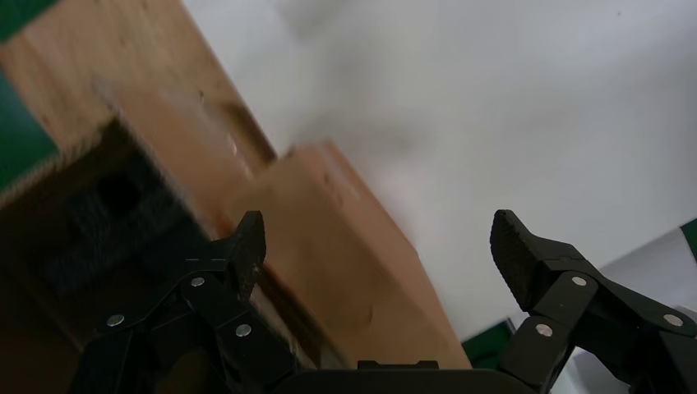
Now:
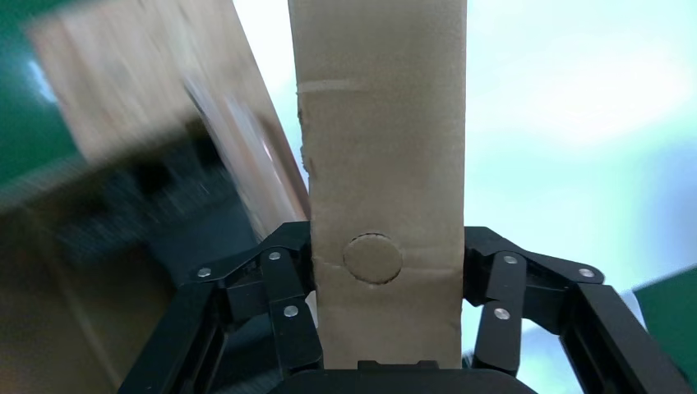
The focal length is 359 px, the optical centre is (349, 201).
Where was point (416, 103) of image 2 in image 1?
moved
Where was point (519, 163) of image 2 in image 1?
[510, 97]
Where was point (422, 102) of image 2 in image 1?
moved
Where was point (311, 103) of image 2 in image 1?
moved
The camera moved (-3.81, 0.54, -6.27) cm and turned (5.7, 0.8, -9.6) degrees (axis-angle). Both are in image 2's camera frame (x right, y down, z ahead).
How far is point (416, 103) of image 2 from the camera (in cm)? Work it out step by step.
In image 1: it moved, so can't triangulate
Estimated depth ≈ 11.0 cm
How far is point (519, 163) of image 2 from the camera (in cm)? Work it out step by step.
In image 1: (510, 97)
Lens distortion: small
Without the rotation = (510, 97) rotated by (-5.7, -0.8, 9.6) degrees = (513, 162)
Shift in x = 513 - 519 = -6 px, too small to triangulate
Estimated depth ≈ 46.5 cm
